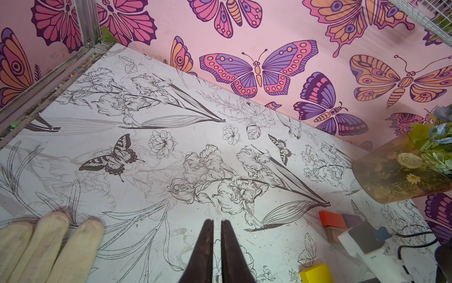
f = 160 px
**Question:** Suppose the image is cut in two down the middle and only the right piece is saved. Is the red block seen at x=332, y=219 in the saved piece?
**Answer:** yes

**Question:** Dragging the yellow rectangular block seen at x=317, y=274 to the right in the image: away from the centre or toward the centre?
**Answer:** away from the centre

